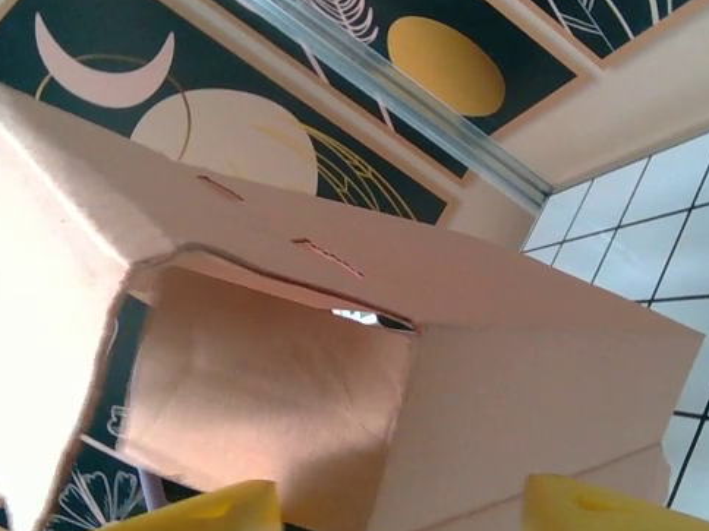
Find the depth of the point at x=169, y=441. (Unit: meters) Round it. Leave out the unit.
0.10
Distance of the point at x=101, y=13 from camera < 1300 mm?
Yes.
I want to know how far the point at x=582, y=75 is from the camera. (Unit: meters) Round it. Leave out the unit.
0.65
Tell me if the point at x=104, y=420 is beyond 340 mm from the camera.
Yes.
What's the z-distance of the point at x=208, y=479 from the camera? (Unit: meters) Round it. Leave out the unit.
0.10
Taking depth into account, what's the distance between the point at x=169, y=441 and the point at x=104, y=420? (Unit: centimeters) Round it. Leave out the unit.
66
